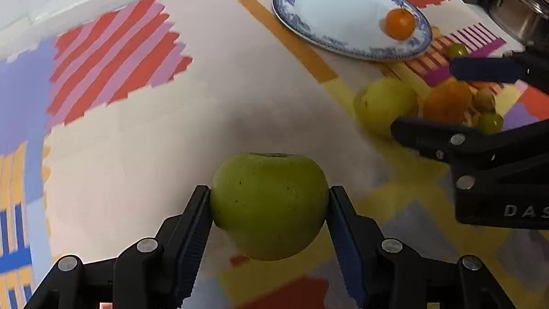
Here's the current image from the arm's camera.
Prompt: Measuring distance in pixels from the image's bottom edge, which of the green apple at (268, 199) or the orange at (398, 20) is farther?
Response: the orange

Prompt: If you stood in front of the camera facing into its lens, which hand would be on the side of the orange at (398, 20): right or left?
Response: left

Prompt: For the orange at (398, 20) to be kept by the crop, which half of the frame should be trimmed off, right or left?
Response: left

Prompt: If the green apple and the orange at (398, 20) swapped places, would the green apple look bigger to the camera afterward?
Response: no

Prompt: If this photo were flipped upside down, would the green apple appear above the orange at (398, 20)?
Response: yes

